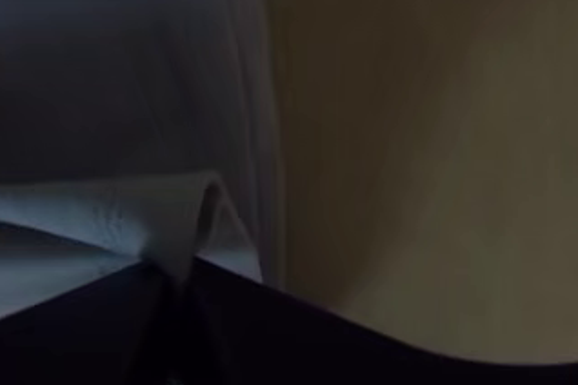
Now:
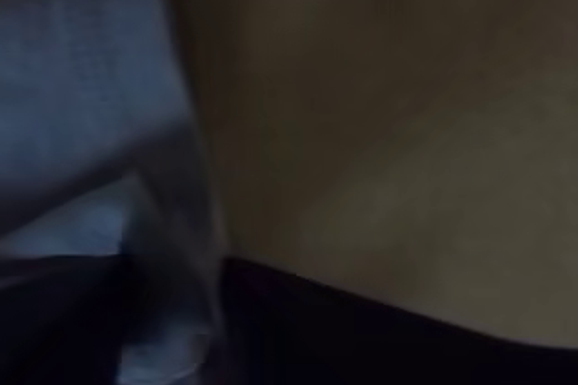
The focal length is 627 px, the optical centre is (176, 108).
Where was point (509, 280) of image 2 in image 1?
out of view
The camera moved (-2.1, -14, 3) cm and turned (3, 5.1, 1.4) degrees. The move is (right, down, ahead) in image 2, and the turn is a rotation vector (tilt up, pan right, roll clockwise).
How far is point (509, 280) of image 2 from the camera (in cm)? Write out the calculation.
Same point in image 1: out of view, so can't triangulate
Depth ≈ 12.9 cm
